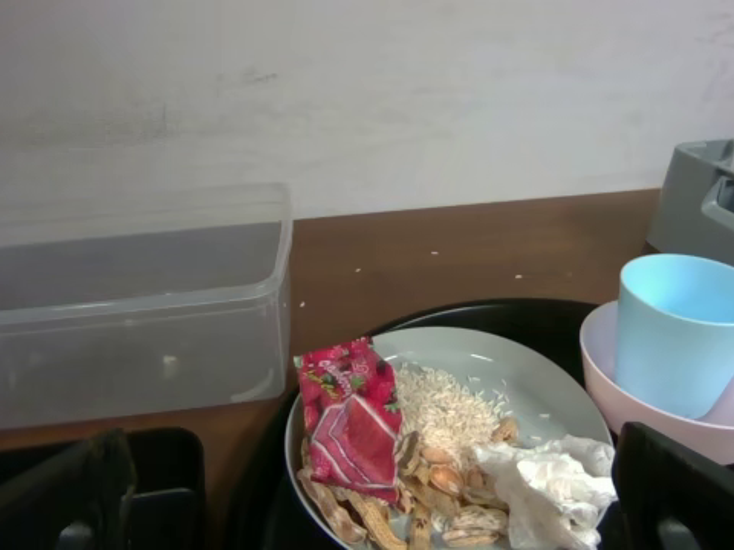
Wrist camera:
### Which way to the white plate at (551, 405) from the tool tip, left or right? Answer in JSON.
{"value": "right"}

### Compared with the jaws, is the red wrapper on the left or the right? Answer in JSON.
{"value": "left"}

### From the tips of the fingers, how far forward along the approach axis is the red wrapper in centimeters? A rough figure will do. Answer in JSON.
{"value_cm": 16}

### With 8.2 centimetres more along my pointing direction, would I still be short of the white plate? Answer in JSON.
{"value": true}

